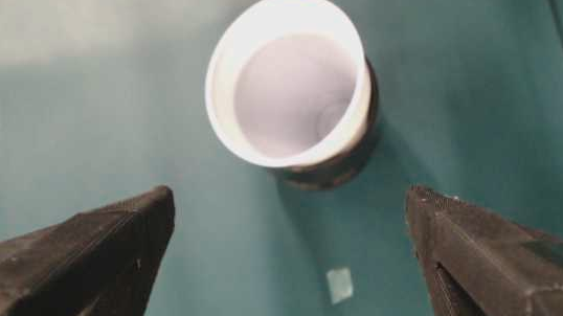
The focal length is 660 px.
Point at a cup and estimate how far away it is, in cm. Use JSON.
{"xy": [292, 89], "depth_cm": 34.7}
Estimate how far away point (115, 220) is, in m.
0.09
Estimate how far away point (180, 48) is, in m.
0.40
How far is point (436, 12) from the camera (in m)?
0.38
